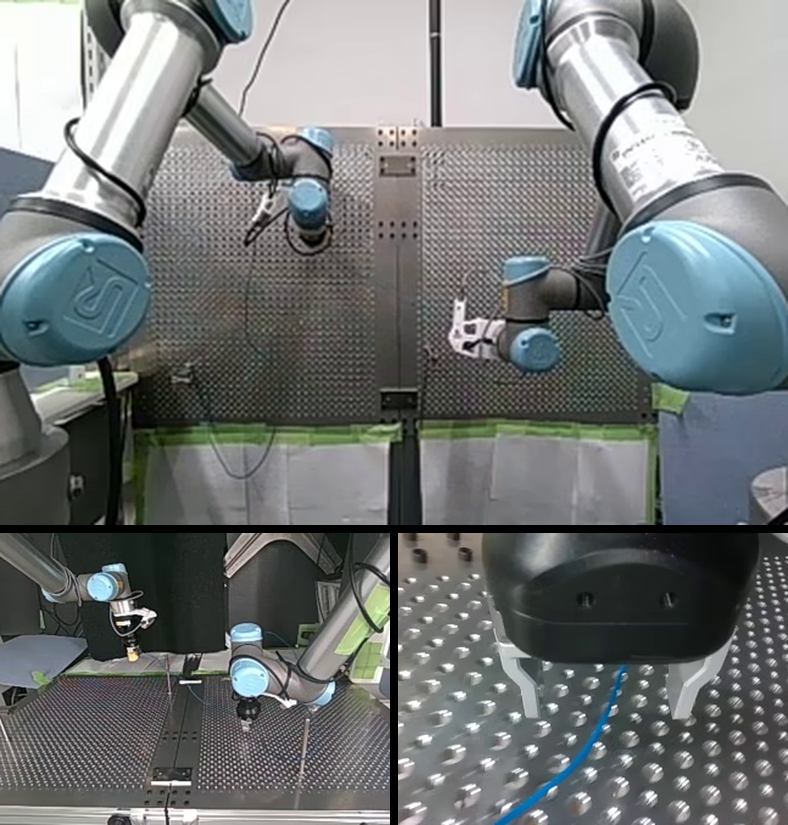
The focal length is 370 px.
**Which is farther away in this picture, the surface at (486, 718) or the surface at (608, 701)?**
the surface at (608, 701)

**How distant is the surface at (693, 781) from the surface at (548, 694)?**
3.3 inches

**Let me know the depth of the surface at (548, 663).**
8.1 inches

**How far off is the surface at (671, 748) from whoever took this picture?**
7.3 inches

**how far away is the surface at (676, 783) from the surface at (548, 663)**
3.6 inches

